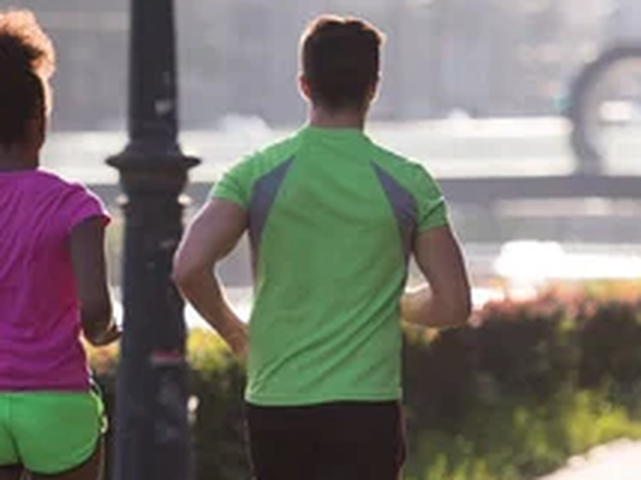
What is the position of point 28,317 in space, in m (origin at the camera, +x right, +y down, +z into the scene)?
(-0.57, 0.15, 6.47)

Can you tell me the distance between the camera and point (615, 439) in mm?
16916

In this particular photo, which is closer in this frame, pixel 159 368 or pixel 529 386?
pixel 159 368

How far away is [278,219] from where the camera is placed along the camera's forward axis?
637 cm

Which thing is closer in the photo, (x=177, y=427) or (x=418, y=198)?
(x=418, y=198)

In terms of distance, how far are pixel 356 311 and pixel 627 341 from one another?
43.4ft

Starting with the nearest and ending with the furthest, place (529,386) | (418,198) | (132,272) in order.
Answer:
(418,198), (132,272), (529,386)

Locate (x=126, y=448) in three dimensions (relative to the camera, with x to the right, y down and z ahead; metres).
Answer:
(-0.65, 0.70, 11.10)

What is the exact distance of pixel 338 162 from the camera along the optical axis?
6.37 meters

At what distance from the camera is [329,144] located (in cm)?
638

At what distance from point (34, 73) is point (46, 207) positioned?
321 millimetres

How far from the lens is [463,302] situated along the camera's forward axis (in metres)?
6.47

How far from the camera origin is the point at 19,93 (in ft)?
21.7

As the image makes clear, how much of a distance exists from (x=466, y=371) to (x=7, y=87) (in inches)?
391

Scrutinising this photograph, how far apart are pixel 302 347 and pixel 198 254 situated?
0.27 m

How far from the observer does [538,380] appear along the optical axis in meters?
17.6

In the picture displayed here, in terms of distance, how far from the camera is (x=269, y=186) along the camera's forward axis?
6375 millimetres

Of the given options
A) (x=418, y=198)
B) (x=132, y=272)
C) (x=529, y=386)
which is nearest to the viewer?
(x=418, y=198)

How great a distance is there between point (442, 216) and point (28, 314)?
836 millimetres

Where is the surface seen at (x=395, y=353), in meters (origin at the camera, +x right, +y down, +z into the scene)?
(0.15, 0.22, 6.42)

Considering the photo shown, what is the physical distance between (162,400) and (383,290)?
4.73m

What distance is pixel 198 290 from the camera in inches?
256
